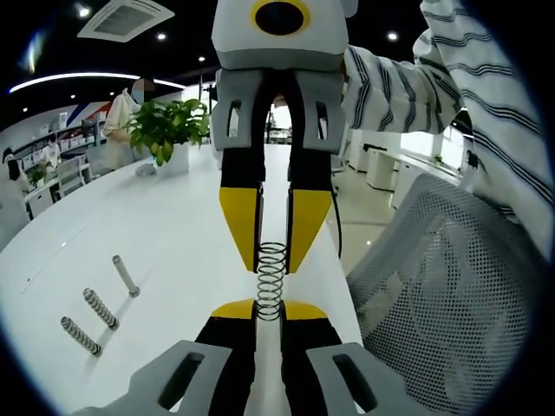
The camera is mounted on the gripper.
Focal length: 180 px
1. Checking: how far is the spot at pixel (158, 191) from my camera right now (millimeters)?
491 mm.
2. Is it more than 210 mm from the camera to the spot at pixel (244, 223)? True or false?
False.
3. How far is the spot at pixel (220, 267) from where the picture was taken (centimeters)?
23.5 cm.
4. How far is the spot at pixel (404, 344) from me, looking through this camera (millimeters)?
119 mm.
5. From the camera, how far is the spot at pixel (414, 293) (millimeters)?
144 mm.
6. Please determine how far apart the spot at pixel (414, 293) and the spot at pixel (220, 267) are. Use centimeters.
24.4 cm.
